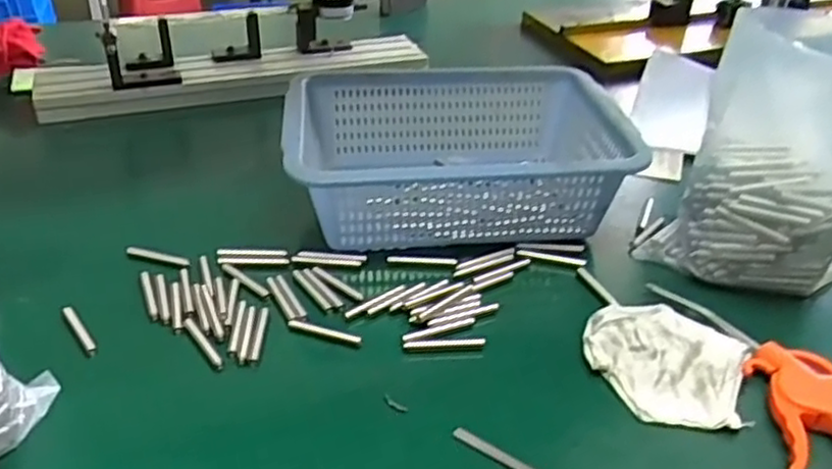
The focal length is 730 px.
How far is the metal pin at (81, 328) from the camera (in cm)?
53.7
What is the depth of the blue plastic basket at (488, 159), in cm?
69.2
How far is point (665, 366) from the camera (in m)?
0.501
